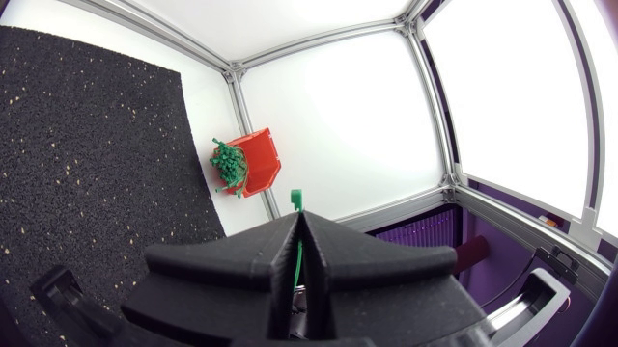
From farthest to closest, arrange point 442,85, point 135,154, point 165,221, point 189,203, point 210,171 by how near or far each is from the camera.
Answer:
point 442,85 > point 210,171 > point 189,203 > point 165,221 > point 135,154

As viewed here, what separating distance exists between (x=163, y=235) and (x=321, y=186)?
630 mm

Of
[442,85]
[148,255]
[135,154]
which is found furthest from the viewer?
[442,85]

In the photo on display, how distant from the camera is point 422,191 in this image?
79.7 centimetres

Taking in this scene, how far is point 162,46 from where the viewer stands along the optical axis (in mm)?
403

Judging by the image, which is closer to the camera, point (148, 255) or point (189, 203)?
point (148, 255)

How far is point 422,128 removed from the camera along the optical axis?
0.77 m

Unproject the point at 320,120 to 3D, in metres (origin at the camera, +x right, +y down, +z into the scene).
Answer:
(0.076, -0.139, 0.810)

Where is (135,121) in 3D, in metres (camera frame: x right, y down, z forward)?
(-0.273, -0.058, 0.286)

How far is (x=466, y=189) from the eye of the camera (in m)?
0.64

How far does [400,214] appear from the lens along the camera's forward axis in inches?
31.05

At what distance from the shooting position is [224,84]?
0.76 meters

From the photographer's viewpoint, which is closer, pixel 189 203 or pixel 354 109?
pixel 189 203

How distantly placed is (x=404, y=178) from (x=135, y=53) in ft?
3.08

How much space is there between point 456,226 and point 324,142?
8.891 feet

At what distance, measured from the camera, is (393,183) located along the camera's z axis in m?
0.81

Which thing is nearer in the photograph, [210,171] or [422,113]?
[210,171]

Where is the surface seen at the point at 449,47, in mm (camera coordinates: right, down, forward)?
(498, -365, 537)

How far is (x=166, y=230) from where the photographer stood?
0.971 feet

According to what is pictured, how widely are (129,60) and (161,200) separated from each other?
0.862 feet

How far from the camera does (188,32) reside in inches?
18.51

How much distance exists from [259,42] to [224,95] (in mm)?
230

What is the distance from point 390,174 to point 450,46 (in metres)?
0.54
